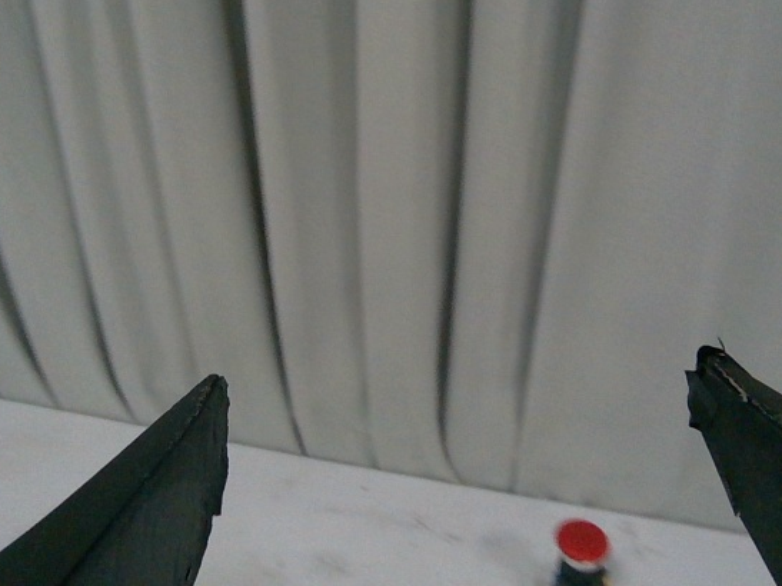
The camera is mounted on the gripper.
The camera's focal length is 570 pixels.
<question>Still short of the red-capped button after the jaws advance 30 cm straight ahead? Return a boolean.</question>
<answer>False</answer>
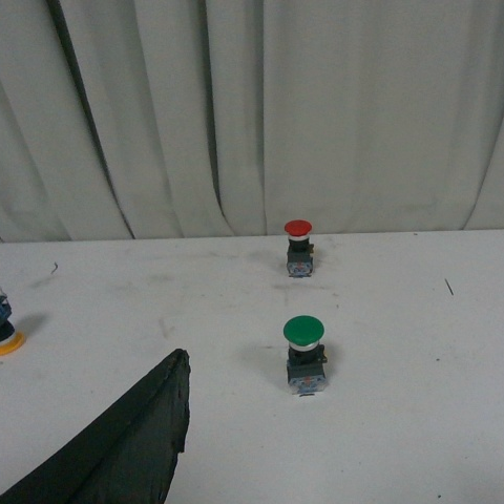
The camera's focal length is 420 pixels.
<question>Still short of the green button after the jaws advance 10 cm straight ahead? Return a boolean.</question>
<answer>True</answer>
